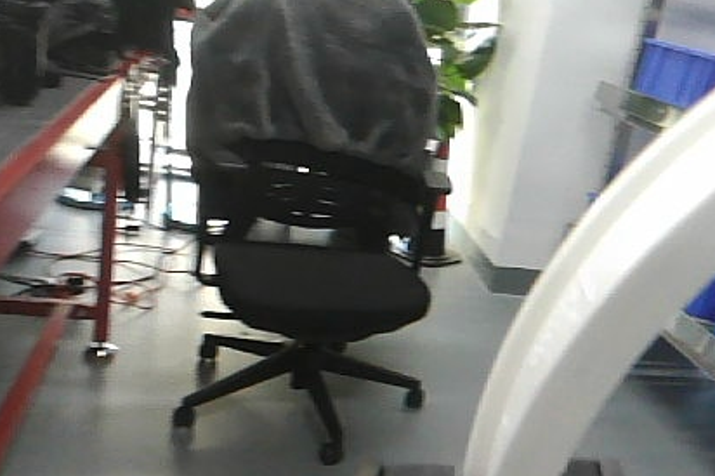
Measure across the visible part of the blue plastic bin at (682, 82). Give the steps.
Physical span ≈ 16.2 cm
Edge pixels: (676, 105), (692, 48)
Span in the image = √((692 − 676)² + (105 − 48)²) = 59 px
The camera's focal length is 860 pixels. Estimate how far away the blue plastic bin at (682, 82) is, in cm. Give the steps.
Depth = focal length × physical span / span in the image = 860 × 16.2 / 59 = 236.1 cm
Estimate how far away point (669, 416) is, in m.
2.564
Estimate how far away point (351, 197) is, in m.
2.276
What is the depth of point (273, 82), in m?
2.140
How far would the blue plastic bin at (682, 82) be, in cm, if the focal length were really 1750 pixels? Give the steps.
Depth = focal length × physical span / span in the image = 1750 × 16.2 / 59 = 480.5 cm
